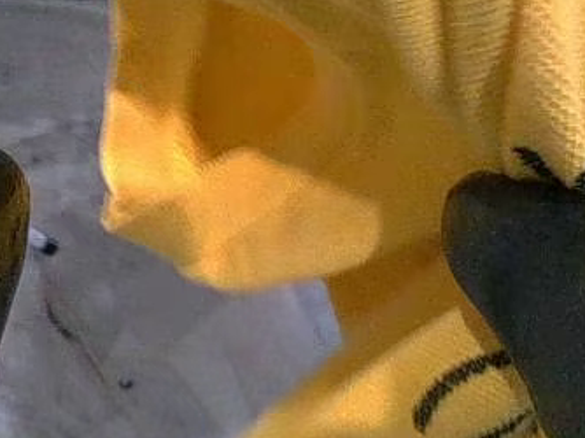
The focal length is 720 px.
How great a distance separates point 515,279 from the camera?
86mm

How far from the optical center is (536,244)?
82mm

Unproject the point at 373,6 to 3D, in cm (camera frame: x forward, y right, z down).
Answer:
(8.4, 1.0, -2.5)

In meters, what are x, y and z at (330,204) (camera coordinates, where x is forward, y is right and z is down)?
(0.133, 0.007, -0.003)

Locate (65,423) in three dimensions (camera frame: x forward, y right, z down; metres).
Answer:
(0.881, -0.285, 0.256)

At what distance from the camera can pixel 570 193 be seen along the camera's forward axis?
8.6 centimetres

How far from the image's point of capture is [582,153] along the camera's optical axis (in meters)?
0.083

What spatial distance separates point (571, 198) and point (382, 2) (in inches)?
1.22

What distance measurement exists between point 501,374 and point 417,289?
1.9 cm

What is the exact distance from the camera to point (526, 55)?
0.258 ft

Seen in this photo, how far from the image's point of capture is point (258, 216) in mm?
144

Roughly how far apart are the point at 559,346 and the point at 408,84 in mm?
39

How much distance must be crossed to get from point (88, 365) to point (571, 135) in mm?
921

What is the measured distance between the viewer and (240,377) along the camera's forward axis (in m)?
1.031

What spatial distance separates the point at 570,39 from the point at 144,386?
3.068 feet

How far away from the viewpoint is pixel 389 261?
0.139 meters

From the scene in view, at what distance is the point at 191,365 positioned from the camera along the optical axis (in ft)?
3.285

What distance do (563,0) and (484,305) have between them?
39 mm
